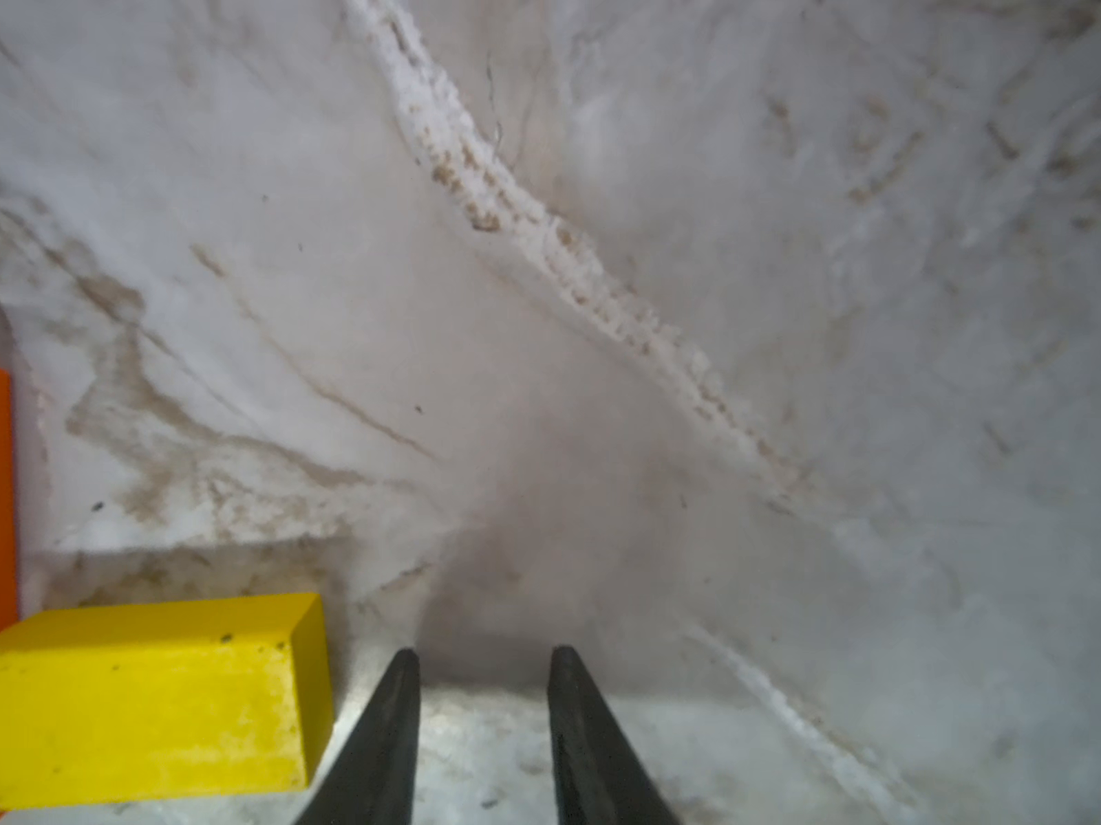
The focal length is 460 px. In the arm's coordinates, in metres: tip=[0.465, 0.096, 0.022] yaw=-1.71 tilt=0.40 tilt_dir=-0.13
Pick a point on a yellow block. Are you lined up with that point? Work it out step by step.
Yellow block: pixel (151, 696)
Where the gripper would land: (489, 661)
Offset right in the image ≈ -0.061 m
Offset up in the image ≈ 0.004 m
Image right, in the arm's axes = (cos(yaw), sin(yaw)) = (cos(-1.71), sin(-1.71)) = (-0.139, -0.990)
Image up, in the arm's axes = (-sin(yaw), cos(yaw)) = (0.990, -0.139)
Move = offset right × image right + offset up × image up = -0.061 × (-0.139, -0.990) + 0.004 × (0.990, -0.139) = (0.012, 0.060) m
Goal = tip + move = (0.465, 0.096) + (0.012, 0.060) = (0.477, 0.156) m
Length of the move = √(0.012² + 0.060²) = 0.061 m
Lined up (within 0.02 m)? 0.061 ≥ 0.02, so no
